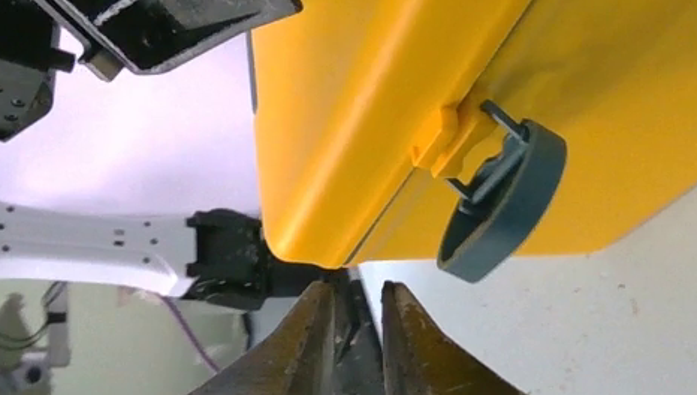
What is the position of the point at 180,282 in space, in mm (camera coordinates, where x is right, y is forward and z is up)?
(-148, 567, -75)

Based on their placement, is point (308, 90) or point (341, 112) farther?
point (308, 90)

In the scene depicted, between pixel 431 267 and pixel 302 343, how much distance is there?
0.358 metres

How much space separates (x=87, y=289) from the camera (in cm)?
103.4

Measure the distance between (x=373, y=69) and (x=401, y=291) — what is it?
0.172 ft

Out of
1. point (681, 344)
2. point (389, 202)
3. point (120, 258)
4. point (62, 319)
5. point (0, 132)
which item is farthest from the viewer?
point (62, 319)

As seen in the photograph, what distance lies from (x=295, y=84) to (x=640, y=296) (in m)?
0.171

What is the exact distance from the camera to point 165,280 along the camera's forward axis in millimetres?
566

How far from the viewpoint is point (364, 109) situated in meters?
0.160

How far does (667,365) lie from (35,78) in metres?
0.305

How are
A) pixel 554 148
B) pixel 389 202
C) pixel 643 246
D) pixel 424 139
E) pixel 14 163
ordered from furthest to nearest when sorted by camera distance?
pixel 14 163, pixel 643 246, pixel 389 202, pixel 424 139, pixel 554 148

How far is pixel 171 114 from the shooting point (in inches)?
34.46

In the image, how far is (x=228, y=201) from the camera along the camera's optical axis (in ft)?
3.294

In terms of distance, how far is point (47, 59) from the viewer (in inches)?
11.97

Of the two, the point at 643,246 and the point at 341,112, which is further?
the point at 643,246

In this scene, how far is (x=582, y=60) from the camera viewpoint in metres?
0.158

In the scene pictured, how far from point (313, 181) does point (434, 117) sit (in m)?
0.048

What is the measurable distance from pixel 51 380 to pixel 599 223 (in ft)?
3.414

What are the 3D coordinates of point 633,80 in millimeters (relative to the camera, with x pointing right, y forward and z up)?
(75, 169, 31)

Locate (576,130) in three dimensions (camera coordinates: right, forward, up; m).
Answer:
(0.067, 0.187, 0.019)

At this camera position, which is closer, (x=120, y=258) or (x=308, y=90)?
(x=308, y=90)

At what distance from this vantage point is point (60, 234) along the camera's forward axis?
20.81 inches

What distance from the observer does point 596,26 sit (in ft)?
0.484
